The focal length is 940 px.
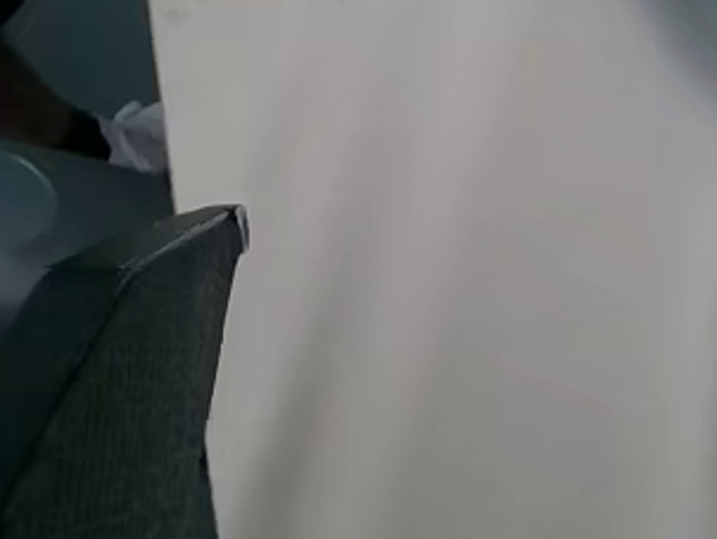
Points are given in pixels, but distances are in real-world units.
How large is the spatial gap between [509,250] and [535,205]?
0.038ft

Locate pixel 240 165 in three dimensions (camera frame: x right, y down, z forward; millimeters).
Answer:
(-28, -26, 233)

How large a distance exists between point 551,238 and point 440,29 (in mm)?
67

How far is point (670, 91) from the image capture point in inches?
7.77

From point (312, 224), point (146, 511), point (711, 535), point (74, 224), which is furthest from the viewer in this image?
point (74, 224)

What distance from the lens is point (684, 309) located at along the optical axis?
0.584ft

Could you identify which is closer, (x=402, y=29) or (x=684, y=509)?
(x=684, y=509)

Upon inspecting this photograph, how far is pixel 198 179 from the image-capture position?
0.772ft

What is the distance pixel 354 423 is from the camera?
19.4 cm

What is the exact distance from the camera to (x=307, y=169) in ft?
0.742

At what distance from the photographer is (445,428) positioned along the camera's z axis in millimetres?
187

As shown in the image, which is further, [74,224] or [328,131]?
[74,224]

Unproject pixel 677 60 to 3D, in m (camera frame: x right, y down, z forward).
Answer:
(0.071, -0.047, 0.200)

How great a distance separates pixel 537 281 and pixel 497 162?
0.031 metres

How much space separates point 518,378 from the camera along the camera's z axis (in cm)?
18.6

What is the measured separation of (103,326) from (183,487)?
2.1 centimetres

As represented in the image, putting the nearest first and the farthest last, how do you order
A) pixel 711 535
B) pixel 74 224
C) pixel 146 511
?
pixel 146 511
pixel 711 535
pixel 74 224

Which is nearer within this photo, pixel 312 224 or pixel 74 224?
pixel 312 224

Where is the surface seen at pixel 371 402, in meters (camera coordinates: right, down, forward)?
(0.003, 0.026, 0.195)

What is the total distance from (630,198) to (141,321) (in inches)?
5.35

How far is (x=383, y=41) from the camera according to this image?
235 millimetres

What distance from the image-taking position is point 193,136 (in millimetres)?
241

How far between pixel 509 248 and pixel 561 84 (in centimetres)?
4.2
